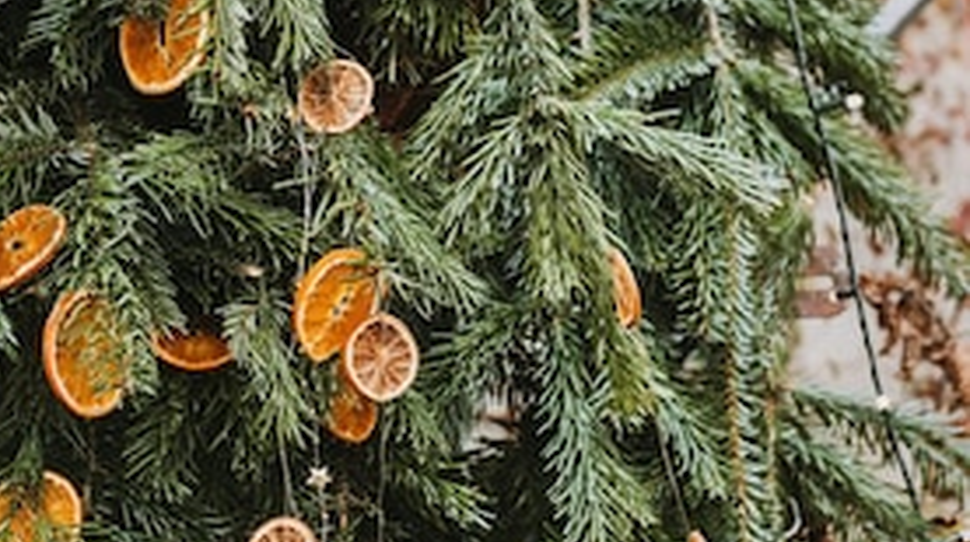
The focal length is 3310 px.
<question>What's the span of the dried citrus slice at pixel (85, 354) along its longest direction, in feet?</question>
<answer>0.2</answer>
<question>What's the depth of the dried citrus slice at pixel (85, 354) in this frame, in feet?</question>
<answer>5.2</answer>
